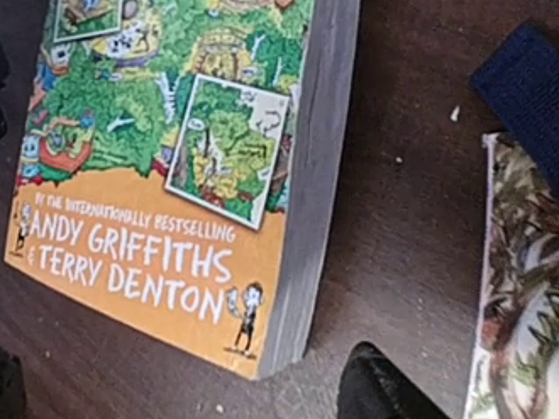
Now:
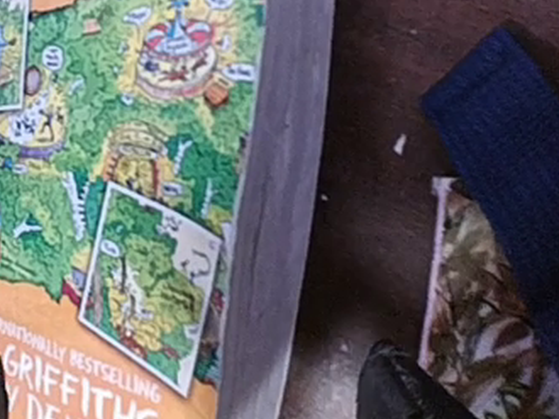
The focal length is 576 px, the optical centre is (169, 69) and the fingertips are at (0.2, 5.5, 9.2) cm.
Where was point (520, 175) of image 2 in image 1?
[549, 122]
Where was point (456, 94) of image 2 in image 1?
[496, 71]
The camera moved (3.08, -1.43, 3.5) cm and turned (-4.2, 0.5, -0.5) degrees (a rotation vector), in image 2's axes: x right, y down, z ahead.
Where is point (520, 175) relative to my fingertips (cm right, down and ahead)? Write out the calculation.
In image 1: (549, 122)
Lens distortion: significant, but it mostly cancels in the depth
Corrected for the turn = (549, 122) rotated by (4.2, -0.5, 0.5) degrees = (540, 83)
Shift in y = 83 − 175 = -92 px
Pixels from centre = 83 − 69 = 14 px
Depth = (focal length × move down − pixels from centre × move ahead) / shift = (576 × (-1.43) − 14 × 3.5) / (-92) = (-823.68 − 49) / (-92) = -872.68 / (-92) = 9.5 cm
Right of the camera ≈ 6.7 cm
Down from the camera ≈ 2.0 cm
Offset = (right, down, depth) − fingertips = (6.7, 2.0, 9.5) − (0.2, 5.5, 9.2) = (6.5, -3.5, 0.3) cm
Would the fingertips close on that exact spot? no
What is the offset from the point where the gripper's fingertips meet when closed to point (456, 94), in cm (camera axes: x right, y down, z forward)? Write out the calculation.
In image 1: (496, 71)
Lens distortion: significant, but it mostly cancels in the depth
Corrected for the turn = (496, 71) rotated by (4.2, -0.5, 0.5) degrees = (490, 32)
Shift in y = 32 − 94 = -62 px
Pixels from centre = 32 − 69 = -37 px
Depth = (focal length × move down − pixels from centre × move ahead) / shift = (576 × (-1.43) − (-37) × 3.5) / (-62) = (-823.68 − (-129.5)) / (-62) = -694.18 / (-62) = 11.2 cm
Right of the camera ≈ 6.1 cm
Down from the camera ≈ 0.5 cm
Offset = (right, down, depth) − fingertips = (6.1, 0.5, 11.2) − (0.2, 5.5, 9.2) = (5.9, -5.0, 2.0) cm
Would the fingertips close on that exact spot? no
